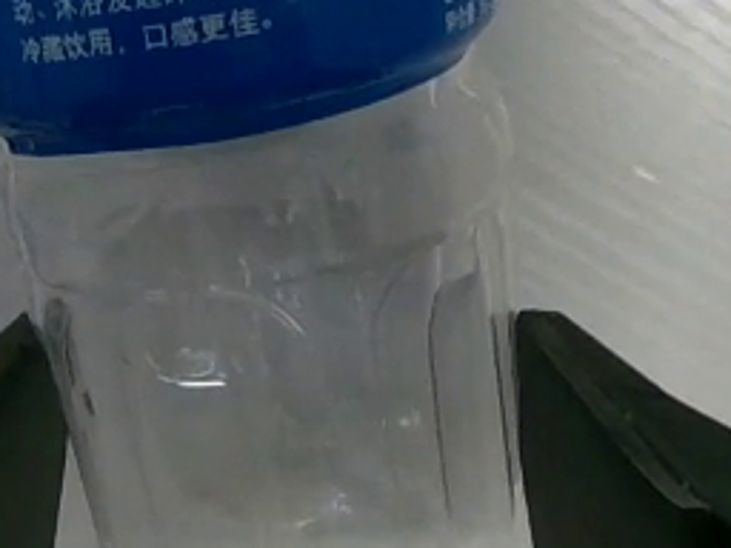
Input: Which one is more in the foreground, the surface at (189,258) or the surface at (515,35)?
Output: The surface at (189,258)
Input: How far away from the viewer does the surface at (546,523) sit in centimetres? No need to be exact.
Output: Approximately 12cm
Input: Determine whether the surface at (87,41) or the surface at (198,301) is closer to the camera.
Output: The surface at (87,41)
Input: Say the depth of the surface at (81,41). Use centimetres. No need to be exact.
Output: Approximately 11cm
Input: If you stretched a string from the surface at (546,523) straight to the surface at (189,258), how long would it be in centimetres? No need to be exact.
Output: Approximately 5cm
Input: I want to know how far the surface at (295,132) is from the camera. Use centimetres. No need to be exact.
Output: Approximately 12cm
